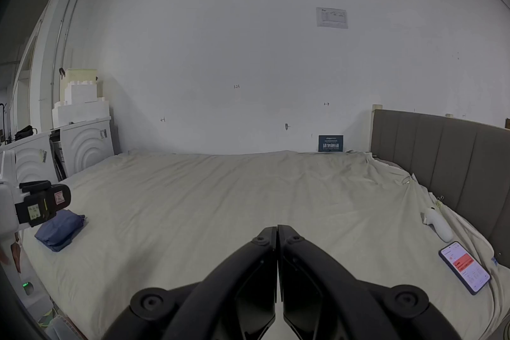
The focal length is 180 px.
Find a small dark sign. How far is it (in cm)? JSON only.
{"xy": [327, 143], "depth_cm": 122.2}
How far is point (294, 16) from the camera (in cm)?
101.2
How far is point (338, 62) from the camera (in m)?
1.085
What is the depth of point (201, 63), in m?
1.115
